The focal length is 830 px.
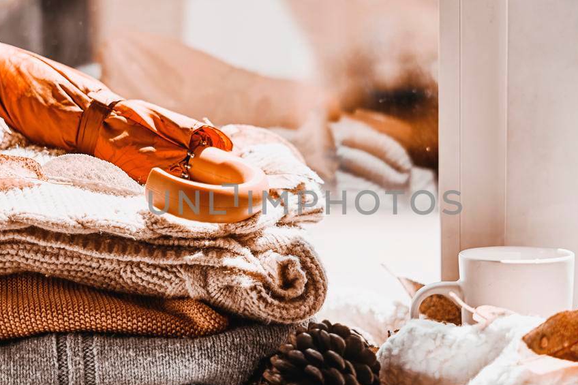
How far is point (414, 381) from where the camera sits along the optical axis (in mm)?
606

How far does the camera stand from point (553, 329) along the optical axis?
1.86 feet

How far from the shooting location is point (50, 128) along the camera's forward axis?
30.1 inches

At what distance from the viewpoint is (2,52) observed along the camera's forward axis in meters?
0.81

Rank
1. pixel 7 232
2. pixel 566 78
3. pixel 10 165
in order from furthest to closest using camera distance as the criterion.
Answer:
pixel 566 78, pixel 10 165, pixel 7 232

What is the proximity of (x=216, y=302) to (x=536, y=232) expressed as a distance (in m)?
0.42

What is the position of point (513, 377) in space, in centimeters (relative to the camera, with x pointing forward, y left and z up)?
(54, -15, -12)

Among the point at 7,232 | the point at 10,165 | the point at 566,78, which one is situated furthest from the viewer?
the point at 566,78

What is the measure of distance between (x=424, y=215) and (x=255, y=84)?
0.82 feet

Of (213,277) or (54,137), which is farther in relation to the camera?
(54,137)

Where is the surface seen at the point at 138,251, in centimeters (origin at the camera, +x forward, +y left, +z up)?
(56, 10, -4)

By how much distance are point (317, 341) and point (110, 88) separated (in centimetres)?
57

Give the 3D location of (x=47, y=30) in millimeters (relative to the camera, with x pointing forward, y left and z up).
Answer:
(1034, 299, 201)

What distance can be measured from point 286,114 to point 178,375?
455 millimetres

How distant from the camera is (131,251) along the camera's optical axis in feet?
1.85

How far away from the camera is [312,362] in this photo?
0.56 metres

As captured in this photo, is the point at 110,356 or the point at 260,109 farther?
the point at 260,109

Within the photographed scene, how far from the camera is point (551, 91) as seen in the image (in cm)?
85

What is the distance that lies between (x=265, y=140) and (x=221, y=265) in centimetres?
26

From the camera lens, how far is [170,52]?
1.00 meters

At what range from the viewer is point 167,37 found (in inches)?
39.3

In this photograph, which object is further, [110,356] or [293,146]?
[293,146]

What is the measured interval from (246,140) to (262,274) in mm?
239
